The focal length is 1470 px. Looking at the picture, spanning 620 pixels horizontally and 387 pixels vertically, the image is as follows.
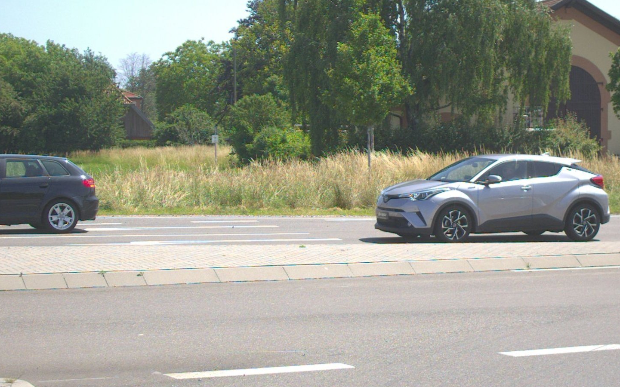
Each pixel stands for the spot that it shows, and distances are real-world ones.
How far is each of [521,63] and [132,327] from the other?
54.1 meters

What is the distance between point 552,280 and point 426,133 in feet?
142

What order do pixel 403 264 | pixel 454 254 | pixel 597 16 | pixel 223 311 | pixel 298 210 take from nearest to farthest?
1. pixel 223 311
2. pixel 403 264
3. pixel 454 254
4. pixel 298 210
5. pixel 597 16

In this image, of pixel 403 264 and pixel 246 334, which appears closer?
pixel 246 334

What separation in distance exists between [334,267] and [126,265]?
9.01 feet

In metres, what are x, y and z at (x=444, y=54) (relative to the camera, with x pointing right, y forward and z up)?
(5.60, 61.46, 5.75)

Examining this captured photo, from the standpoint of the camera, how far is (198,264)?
18.8 meters

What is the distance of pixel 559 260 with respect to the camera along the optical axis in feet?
69.5

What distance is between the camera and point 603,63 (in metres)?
72.2

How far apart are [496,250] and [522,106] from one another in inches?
1993

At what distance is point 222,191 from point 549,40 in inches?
1223

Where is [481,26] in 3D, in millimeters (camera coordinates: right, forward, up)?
(7008, 60359, 6783)

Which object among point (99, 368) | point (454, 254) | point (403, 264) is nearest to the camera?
point (99, 368)

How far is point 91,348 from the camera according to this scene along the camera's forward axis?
12.0 m

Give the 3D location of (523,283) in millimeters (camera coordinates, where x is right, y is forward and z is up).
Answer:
(2712, 18722, -1135)

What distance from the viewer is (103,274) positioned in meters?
17.5

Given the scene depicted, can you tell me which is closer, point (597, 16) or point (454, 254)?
point (454, 254)

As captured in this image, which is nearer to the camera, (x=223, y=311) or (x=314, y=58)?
(x=223, y=311)

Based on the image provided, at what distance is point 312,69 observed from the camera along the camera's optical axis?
67.8 m

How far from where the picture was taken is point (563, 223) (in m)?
25.7

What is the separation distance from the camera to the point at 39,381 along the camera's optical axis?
406 inches

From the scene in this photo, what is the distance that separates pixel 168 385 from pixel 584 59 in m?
63.7

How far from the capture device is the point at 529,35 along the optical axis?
6337cm
